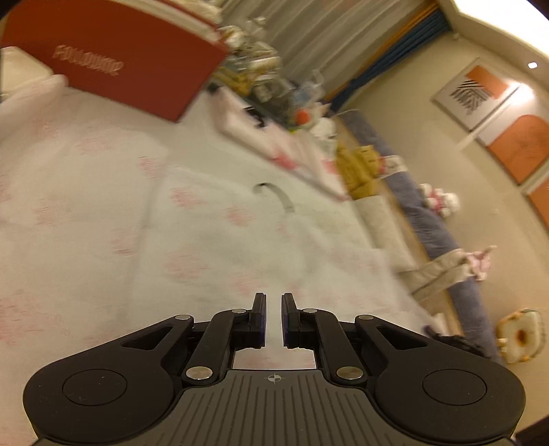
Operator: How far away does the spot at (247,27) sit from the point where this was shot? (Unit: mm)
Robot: About 749 millimeters from the camera.
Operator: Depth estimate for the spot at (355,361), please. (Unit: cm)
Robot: Estimated at 6.4 centimeters.
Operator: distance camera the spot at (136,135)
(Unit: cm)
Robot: I'd say 20.6 centimeters.
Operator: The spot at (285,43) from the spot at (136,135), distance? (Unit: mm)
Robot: About 2162 millimeters.
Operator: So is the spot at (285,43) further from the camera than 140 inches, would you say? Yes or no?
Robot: No
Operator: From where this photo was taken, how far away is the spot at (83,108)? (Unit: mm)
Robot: The spot at (83,108) sits about 171 millimeters away.
